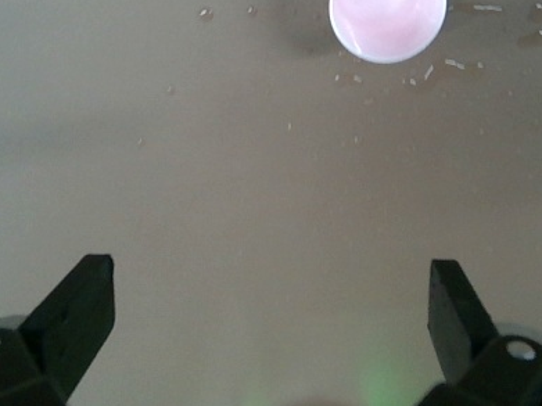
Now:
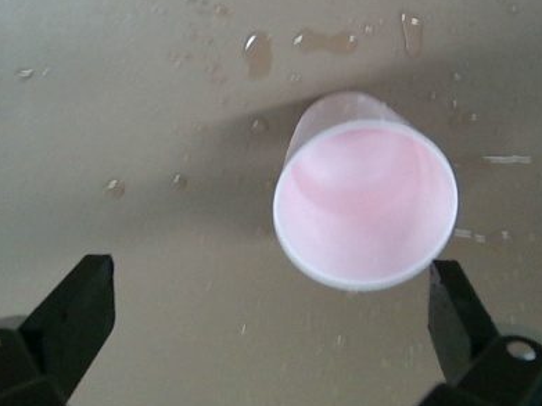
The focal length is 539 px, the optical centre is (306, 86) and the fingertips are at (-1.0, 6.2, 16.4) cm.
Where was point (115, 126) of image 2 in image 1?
out of view
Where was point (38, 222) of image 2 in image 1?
[149, 37]
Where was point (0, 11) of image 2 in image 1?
out of view
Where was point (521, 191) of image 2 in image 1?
[493, 32]
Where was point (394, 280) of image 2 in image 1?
[402, 57]
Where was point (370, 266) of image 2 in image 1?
[387, 52]
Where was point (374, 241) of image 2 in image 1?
[390, 42]
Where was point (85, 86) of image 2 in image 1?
out of view
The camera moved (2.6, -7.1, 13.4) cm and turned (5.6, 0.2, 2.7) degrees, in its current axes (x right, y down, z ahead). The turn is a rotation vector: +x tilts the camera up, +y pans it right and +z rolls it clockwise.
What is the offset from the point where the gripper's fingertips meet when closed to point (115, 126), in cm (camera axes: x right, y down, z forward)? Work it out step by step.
Match in image 1: out of view, so can't triangulate
Depth by eye ~ 30.1 cm
Right of the camera = (x - centre x) * depth / focal length = (115 - 306) * 30.1 / 539 = -10.7 cm
Down from the camera = (y - centre y) * depth / focal length = (126 - 86) * 30.1 / 539 = 2.2 cm
From the fingertips = (right, down, depth) - fingertips = (-10.7, 2.2, 30.1) - (-1.0, 6.2, 16.4) = (-9.7, -4.0, 13.7) cm
Is that point where the fingertips would close? no
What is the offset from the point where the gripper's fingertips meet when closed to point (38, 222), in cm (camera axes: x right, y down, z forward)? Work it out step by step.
Match in image 1: (149, 37)
Lens distortion: small
Corrected for the turn = (149, 37) rotated by (-5.6, -0.2, -2.7) degrees = (147, 97)
Parallax in y = 97 - 222 = -125 px
Pixels from centre = 97 - 86 = 11 px
Depth = (focal length * move down - pixels from centre * move ahead) / parallax = (539 * (-7.1) - 11 * 13.4) / (-125) = (-3826.9 - 147.4) / (-125) = -3974.3 / (-125) = 31.8 cm
Right of the camera ~ -16.0 cm
Down from the camera ~ 8.1 cm
From the fingertips = (right, down, depth) - fingertips = (-16.0, 8.1, 31.8) - (-1.0, 6.2, 16.4) = (-15.0, 1.9, 15.4) cm
Is that point where the fingertips would close? no
